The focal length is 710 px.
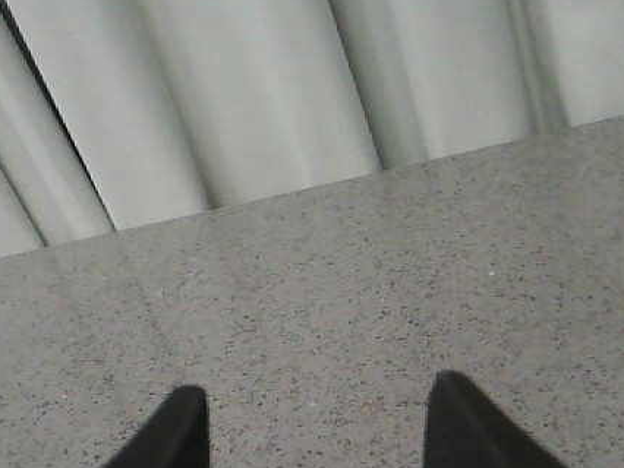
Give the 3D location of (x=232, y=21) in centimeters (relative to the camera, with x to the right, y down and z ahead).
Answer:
(-6.9, -18.3, 61.9)

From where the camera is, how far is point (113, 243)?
67.6cm

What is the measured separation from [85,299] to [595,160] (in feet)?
1.390

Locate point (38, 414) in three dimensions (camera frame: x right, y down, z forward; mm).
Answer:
(-178, 118, 471)

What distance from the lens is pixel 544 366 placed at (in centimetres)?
37.9

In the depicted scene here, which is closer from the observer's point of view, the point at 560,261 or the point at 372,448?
the point at 372,448

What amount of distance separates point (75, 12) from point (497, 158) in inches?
14.73

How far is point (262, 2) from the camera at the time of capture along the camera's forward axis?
59.3 centimetres

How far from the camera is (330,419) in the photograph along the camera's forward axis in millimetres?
390

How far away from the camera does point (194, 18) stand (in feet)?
2.055

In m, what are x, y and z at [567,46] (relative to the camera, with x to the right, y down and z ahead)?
(0.211, -0.156, 0.595)

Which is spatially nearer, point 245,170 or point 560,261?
point 560,261

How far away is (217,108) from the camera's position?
66.2 centimetres

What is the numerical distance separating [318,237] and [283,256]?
34 millimetres

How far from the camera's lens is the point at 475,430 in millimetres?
92

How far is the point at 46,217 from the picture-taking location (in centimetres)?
71.0

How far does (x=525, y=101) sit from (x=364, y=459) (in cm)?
38.8

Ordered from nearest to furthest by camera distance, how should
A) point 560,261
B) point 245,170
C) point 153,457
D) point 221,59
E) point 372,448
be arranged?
point 153,457 → point 372,448 → point 560,261 → point 221,59 → point 245,170

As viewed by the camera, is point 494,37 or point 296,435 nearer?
point 296,435

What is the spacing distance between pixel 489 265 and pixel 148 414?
23.7cm

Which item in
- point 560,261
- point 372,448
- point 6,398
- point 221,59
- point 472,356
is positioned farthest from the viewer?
point 221,59

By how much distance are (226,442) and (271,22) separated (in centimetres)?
35.5

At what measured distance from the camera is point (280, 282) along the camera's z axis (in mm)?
531
